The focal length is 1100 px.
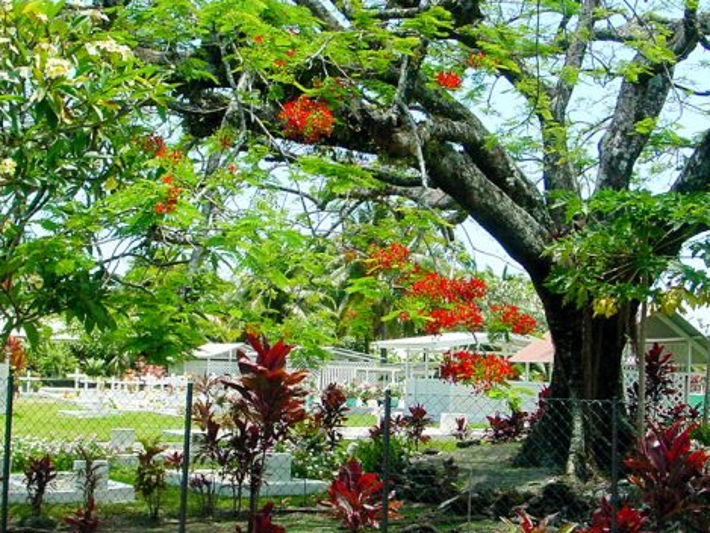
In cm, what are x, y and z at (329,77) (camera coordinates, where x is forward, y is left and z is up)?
(1055, 25, 181)

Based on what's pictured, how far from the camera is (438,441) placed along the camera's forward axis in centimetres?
2104

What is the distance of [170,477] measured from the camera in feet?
47.7

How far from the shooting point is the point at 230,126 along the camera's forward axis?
10.5m

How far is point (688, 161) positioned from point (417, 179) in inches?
132

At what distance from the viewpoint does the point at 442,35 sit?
10.8 metres

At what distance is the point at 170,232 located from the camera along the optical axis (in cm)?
950

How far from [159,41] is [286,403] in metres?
4.61

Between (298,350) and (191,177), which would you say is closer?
(191,177)

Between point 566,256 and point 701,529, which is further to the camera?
point 566,256

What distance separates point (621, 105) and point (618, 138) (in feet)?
1.52

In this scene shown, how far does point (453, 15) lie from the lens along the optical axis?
38.2ft

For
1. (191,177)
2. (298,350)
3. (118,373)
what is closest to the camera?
(191,177)

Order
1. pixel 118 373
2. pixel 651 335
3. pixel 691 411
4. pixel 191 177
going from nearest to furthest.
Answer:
pixel 191 177 → pixel 691 411 → pixel 651 335 → pixel 118 373

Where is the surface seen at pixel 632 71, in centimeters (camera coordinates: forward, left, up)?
(1139, -286, 201)

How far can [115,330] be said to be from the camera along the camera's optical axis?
9.12 m

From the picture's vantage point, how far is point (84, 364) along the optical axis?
39.4 m

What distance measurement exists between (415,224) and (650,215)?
233cm

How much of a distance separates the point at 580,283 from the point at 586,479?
2672 millimetres

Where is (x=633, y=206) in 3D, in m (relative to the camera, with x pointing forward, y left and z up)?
(10.67, -2.69, 0.58)

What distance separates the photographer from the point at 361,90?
1170cm

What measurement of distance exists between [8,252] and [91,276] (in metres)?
0.78

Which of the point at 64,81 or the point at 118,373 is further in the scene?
the point at 118,373
